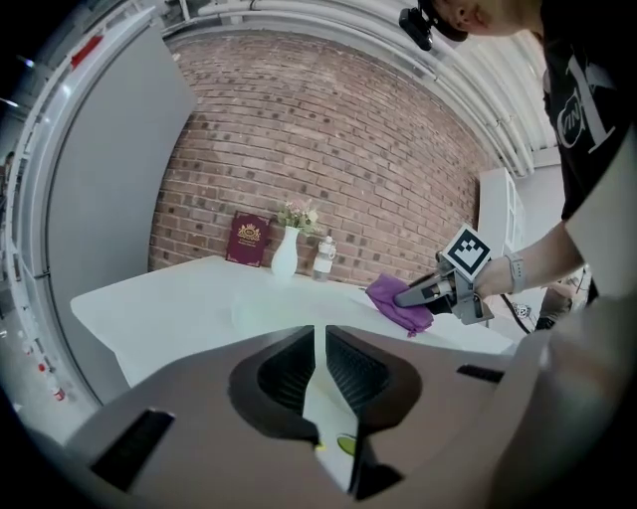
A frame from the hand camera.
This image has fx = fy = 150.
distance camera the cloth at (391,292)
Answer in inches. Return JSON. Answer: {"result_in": 11}
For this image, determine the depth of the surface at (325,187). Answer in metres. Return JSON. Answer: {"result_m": 0.70}
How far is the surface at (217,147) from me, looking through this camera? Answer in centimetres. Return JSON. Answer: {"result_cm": 57}
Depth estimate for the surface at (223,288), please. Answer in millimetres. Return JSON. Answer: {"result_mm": 346}
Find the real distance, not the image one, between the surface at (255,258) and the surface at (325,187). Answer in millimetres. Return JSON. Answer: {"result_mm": 473}
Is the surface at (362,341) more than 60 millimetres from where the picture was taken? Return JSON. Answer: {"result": true}
